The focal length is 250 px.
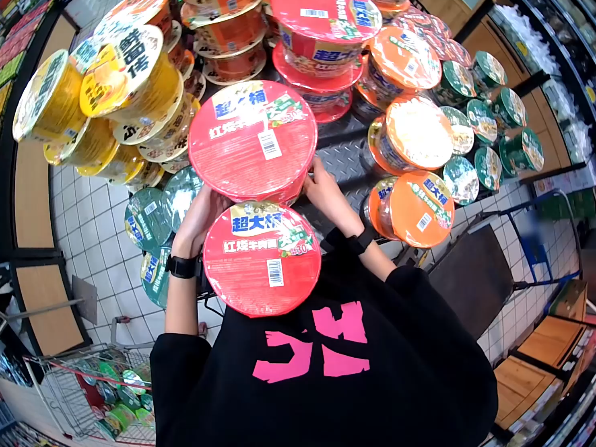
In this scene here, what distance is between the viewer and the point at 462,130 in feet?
1.636

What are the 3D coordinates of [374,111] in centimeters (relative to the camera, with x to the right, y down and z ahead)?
(17.4, -25.2, 50.3)

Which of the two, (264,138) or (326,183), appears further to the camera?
(326,183)

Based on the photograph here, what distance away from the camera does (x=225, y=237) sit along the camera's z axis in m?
0.306

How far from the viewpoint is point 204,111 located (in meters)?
0.263

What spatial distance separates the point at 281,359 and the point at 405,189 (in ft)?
1.167

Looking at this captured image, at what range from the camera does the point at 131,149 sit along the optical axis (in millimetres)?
385

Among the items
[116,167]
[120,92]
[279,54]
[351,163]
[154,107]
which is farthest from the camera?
[351,163]

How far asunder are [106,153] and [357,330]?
47.6cm

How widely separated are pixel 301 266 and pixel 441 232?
11.77 inches

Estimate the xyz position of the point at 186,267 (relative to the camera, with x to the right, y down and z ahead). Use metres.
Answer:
(-0.178, 0.072, 0.366)

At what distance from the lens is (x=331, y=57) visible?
0.268 m

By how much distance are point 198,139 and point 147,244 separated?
1.185ft

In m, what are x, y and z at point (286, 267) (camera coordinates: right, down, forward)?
(-0.014, 0.055, 0.304)

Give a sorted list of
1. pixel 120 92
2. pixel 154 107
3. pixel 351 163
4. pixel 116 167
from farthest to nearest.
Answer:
pixel 351 163, pixel 116 167, pixel 154 107, pixel 120 92

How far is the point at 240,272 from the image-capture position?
0.304 meters

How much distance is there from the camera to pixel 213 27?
28.8cm

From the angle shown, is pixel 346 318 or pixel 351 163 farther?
pixel 351 163

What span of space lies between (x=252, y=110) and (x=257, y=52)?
254mm

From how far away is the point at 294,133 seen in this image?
0.872 feet

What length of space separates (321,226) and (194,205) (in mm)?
356

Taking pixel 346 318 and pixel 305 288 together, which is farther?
pixel 305 288

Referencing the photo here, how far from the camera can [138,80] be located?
0.208 meters
